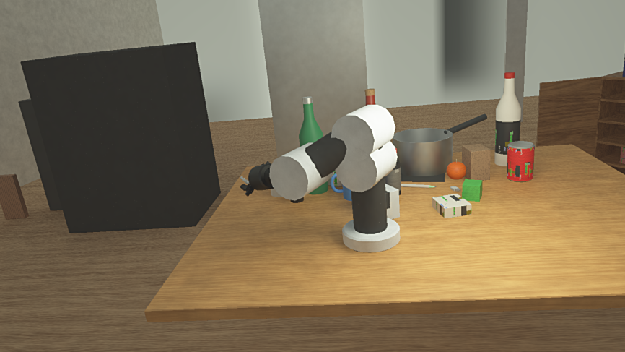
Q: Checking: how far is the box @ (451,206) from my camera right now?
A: 4.0 ft
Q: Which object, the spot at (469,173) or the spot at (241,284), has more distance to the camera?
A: the spot at (469,173)
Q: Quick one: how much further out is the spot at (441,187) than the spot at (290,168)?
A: 1.3 ft
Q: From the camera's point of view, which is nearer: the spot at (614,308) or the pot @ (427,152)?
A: the pot @ (427,152)
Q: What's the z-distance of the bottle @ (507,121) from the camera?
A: 4.9 ft
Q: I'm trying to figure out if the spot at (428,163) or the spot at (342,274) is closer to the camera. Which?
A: the spot at (342,274)
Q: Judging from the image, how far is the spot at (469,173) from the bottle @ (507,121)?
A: 0.7 ft
